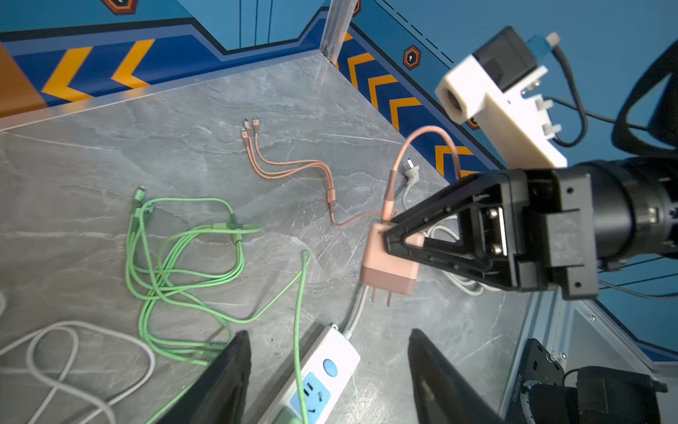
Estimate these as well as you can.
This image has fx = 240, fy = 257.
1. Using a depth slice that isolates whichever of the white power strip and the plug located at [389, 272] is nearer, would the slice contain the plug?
yes
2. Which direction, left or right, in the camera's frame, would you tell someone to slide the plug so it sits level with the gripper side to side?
left
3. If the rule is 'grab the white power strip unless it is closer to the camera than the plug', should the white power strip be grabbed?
yes
